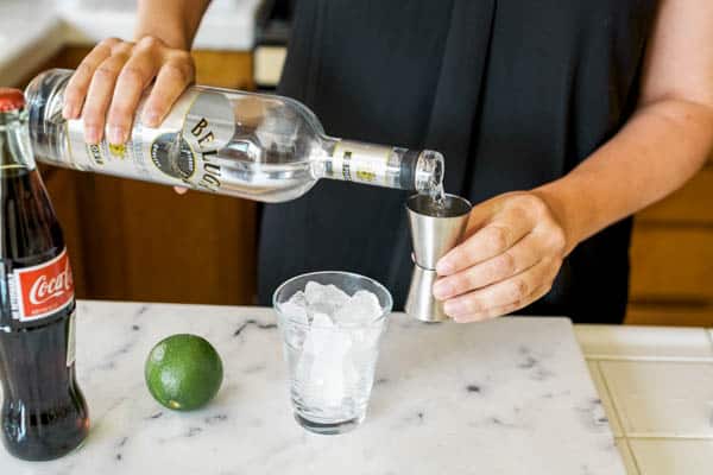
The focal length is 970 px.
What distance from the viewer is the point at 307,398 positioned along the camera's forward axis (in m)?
0.83

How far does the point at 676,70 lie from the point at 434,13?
11.5 inches

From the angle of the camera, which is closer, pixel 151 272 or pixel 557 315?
pixel 557 315

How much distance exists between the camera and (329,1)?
1.17m

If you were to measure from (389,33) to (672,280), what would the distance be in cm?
135

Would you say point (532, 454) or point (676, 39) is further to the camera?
point (676, 39)

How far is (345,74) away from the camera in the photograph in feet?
3.91

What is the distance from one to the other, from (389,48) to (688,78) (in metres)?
0.35

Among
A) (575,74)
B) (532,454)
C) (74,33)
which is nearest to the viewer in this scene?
(532,454)

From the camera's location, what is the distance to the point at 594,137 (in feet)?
3.86

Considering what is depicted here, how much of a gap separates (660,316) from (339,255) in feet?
4.19

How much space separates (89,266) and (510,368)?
1385 mm

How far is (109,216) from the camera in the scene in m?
2.05

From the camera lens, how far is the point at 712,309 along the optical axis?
2.30 metres

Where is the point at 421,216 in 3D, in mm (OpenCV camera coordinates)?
(53, -17, 797)

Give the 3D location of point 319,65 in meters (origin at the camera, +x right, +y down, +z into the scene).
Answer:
(-0.05, -0.21, 1.20)

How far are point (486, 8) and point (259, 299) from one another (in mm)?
501

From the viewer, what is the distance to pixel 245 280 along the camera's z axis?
2146 mm

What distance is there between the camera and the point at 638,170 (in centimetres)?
108

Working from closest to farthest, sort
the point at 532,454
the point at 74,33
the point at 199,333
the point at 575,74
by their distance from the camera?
1. the point at 532,454
2. the point at 199,333
3. the point at 575,74
4. the point at 74,33

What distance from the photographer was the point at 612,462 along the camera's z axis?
0.80 meters

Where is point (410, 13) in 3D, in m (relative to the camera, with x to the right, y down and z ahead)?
(0.06, -0.26, 1.14)

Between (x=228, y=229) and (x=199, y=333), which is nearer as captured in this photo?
(x=199, y=333)
